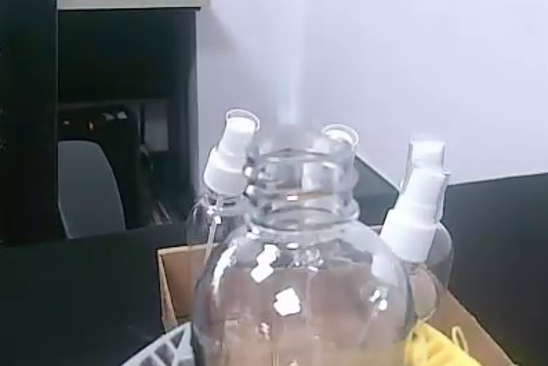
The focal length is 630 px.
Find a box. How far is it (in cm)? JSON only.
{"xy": [175, 289], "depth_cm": 37.4}
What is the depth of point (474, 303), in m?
0.45
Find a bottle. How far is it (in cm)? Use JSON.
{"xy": [301, 330], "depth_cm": 10.7}
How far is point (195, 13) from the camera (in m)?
1.73
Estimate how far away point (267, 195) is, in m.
0.11
